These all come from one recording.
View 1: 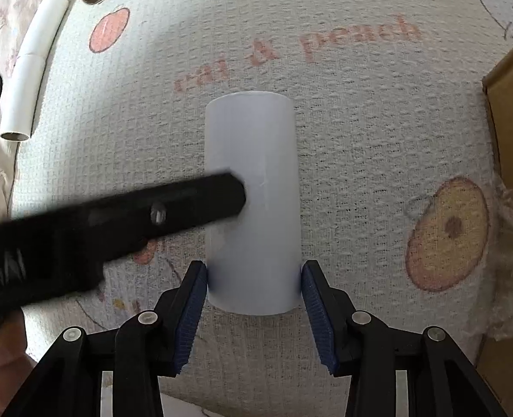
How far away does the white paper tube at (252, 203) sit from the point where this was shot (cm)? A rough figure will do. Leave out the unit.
11

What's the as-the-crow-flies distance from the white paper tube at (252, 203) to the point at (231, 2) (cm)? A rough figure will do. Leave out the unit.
14

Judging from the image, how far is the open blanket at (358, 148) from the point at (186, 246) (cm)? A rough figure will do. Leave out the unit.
11

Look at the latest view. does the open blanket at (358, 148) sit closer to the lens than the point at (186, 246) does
Yes.

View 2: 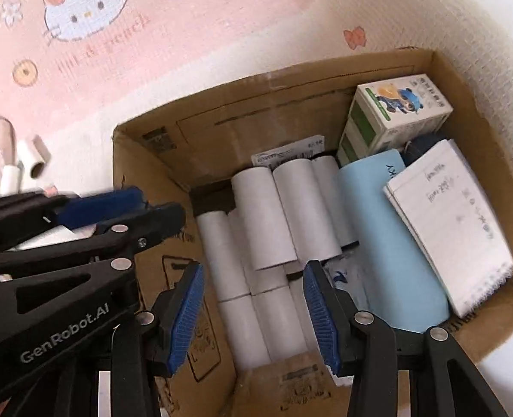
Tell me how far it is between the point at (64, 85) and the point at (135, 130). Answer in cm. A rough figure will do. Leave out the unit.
37

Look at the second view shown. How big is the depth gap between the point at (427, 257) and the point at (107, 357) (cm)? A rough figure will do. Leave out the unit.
12

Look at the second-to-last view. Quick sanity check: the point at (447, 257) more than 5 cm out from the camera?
Yes.

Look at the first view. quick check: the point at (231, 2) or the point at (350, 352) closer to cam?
point at (350, 352)

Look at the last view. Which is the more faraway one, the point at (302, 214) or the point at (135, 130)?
point at (302, 214)

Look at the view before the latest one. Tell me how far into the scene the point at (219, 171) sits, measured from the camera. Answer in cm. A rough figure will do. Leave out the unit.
11

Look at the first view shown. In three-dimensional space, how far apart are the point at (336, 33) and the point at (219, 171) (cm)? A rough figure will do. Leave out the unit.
10

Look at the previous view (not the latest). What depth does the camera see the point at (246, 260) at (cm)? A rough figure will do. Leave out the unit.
11

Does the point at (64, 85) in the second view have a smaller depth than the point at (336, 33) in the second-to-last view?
No.

